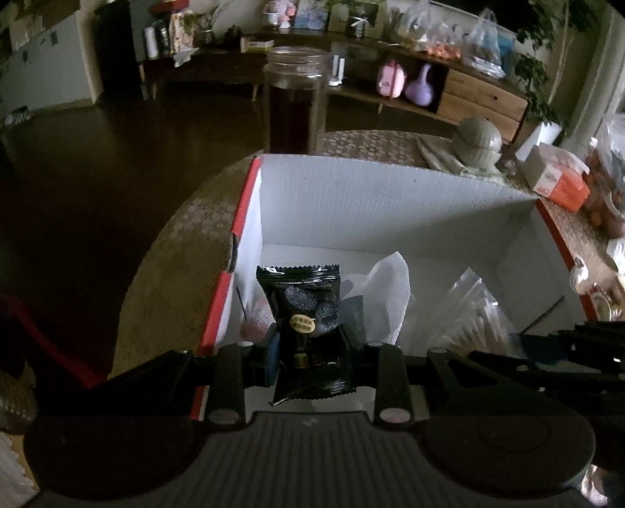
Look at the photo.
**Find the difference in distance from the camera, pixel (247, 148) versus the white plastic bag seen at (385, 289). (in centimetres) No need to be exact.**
About 116 centimetres

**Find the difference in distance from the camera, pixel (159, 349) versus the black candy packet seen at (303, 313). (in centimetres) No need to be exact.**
About 8 centimetres

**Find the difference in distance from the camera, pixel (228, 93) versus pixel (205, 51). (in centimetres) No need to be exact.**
About 33 centimetres

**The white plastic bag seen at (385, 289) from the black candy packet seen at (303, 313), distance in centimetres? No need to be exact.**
About 8 centimetres

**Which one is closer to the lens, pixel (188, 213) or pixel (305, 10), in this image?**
Pixel (188, 213)

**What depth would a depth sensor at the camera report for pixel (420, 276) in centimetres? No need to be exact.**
About 29 centimetres

